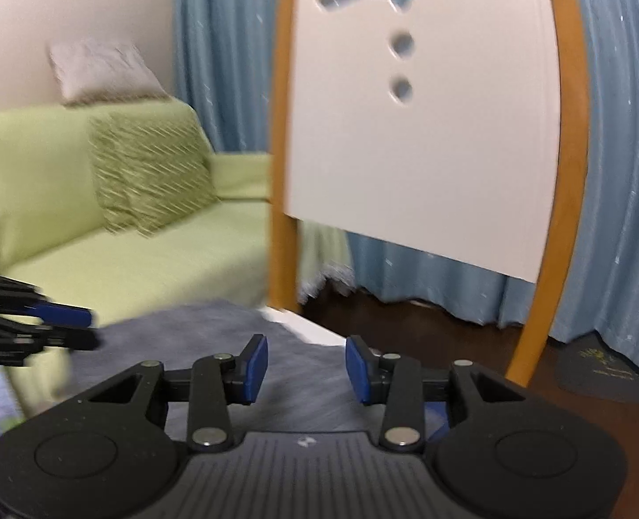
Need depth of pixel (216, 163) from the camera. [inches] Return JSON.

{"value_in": 43.7}

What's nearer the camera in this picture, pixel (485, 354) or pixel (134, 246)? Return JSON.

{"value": "pixel (134, 246)"}

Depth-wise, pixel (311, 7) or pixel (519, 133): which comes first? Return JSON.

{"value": "pixel (519, 133)"}

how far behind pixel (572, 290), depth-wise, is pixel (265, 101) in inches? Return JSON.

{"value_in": 14.2}

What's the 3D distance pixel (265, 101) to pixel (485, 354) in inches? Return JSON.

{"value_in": 46.6}

